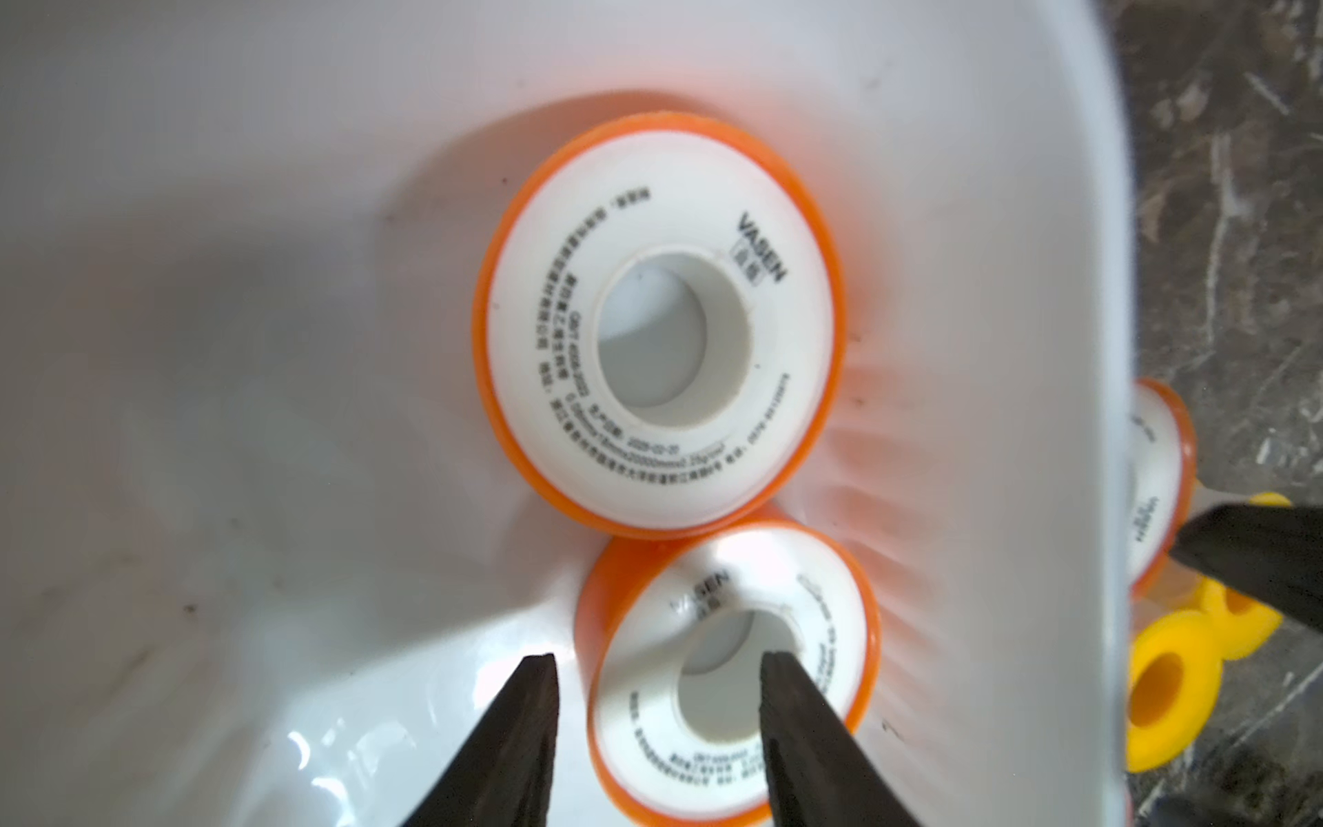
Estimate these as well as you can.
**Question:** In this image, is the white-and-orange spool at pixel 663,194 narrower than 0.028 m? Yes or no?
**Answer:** No.

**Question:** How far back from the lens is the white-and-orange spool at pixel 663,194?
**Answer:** Approximately 0.080 m.

